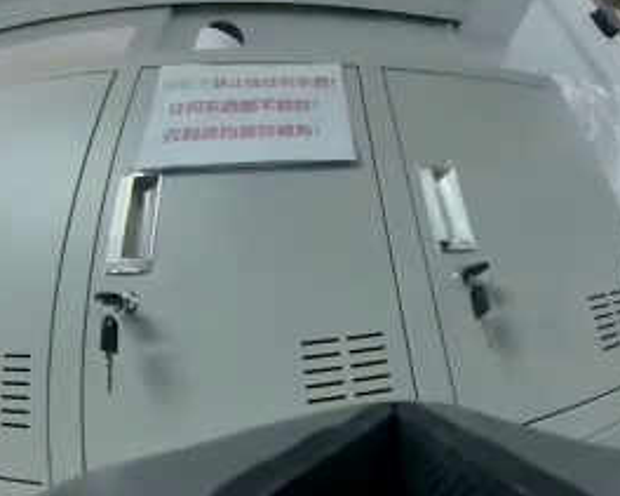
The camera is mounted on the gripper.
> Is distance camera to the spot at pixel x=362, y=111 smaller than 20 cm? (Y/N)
N.
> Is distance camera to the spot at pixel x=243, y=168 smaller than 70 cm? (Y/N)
Y.
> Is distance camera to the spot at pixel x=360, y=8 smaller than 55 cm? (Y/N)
N.
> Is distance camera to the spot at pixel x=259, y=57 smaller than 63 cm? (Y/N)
Y.
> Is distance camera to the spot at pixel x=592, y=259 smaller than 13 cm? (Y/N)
N.
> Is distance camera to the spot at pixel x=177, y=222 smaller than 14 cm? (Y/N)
N.
